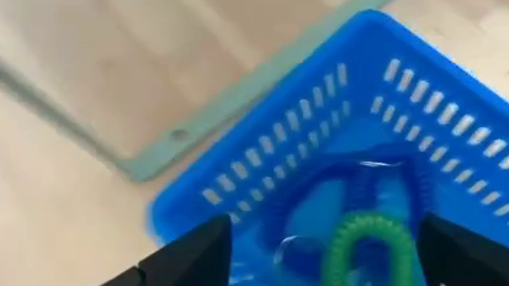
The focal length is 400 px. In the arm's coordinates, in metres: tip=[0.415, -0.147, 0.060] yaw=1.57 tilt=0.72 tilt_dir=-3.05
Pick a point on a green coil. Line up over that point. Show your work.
Green coil: pixel (362, 223)
Where the gripper would land: (328, 256)
Gap right in the picture: about 0.013 m
Gap up in the picture: about 0.011 m
Picture right, in the arm's axes = (cos(yaw), sin(yaw)) = (cos(1.57), sin(1.57)) = (0.001, 1.000)
Picture up, in the arm's axes = (-sin(yaw), cos(yaw)) = (-1.000, 0.001)
Move = gap right * picture right + gap up * picture up = 0.013 * (0.001, 1.000) + 0.011 * (-1.000, 0.001) = (-0.011, 0.013) m
Goal = tip + move = (0.415, -0.147) + (-0.011, 0.013) = (0.404, -0.134) m
Length of the move = sqrt((-0.011)^2 + 0.013^2) = 0.017 m
Lined up to begin with (within 0.02 m)? 0.017 < 0.02, so yes
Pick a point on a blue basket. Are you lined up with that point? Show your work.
Blue basket: pixel (376, 91)
Where the gripper would land: (328, 256)
Gap right in the picture: about 0.022 m
Gap up in the picture: about 0.071 m
Picture right, in the arm's axes = (cos(yaw), sin(yaw)) = (cos(1.57), sin(1.57)) = (0.001, 1.000)
Picture up, in the arm's axes = (-sin(yaw), cos(yaw)) = (-1.000, 0.001)
Move = gap right * picture right + gap up * picture up = 0.022 * (0.001, 1.000) + 0.071 * (-1.000, 0.001) = (-0.071, 0.022) m
Goal = tip + move = (0.415, -0.147) + (-0.071, 0.022) = (0.344, -0.125) m
Length of the move = sqrt((-0.071)^2 + 0.022^2) = 0.074 m
Lined up (within 0.02 m)? 0.074 >= 0.02, so no
